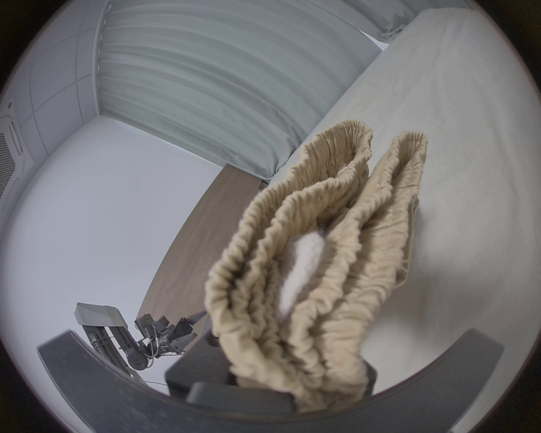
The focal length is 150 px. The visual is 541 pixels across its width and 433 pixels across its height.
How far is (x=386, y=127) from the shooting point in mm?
281

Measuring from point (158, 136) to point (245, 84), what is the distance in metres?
1.067

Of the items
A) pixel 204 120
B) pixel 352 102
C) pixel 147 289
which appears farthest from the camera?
pixel 204 120

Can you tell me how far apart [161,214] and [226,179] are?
627mm

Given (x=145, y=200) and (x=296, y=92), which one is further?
(x=145, y=200)

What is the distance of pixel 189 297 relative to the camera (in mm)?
741

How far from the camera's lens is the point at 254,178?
4.647 feet

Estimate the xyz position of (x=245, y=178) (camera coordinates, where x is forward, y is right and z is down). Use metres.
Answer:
(1.372, -0.235, -0.372)

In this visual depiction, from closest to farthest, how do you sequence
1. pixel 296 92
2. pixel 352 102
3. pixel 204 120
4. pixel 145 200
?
pixel 352 102
pixel 296 92
pixel 145 200
pixel 204 120

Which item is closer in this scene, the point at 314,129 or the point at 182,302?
the point at 182,302

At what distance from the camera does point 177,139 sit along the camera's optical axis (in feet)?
3.893

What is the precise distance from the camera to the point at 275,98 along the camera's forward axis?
858 millimetres

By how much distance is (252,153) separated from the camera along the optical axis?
1.259m

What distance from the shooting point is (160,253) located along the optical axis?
0.810 metres

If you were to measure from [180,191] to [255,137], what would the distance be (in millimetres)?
772

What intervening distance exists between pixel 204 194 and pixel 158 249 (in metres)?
0.553

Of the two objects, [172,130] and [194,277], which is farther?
[172,130]

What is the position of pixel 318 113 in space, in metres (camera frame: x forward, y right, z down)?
(0.885, 0.350, -0.746)

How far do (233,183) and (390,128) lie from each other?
1210 millimetres

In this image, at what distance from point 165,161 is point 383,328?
1.682 meters

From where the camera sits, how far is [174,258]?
2.682 feet

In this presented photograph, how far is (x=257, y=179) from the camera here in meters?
1.427

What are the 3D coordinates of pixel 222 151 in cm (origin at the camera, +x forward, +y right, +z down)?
(129.2, -45.0, -62.6)
